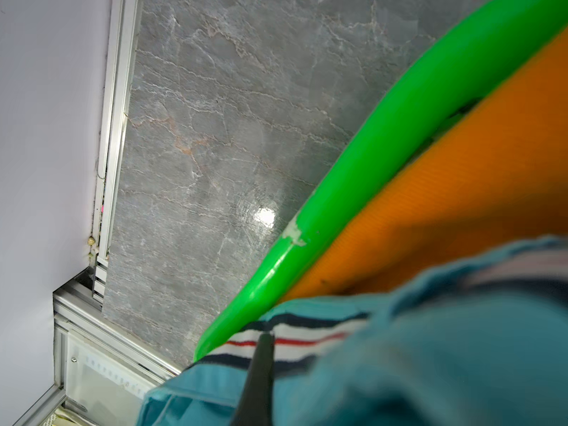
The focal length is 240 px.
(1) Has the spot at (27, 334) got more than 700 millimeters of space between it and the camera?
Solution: Nope
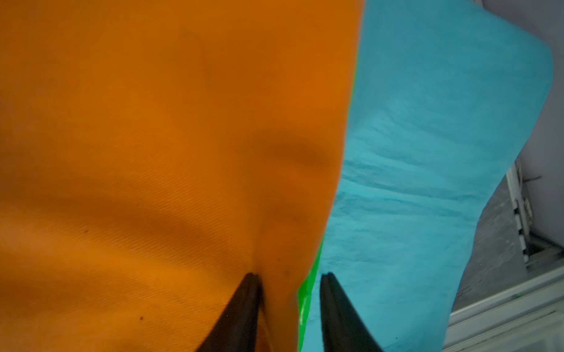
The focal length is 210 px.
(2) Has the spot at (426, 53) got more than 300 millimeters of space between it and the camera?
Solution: Nope
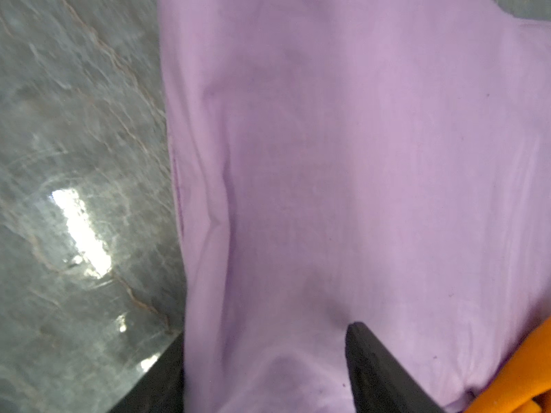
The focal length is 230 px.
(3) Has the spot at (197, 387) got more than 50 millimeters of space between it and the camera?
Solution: Yep
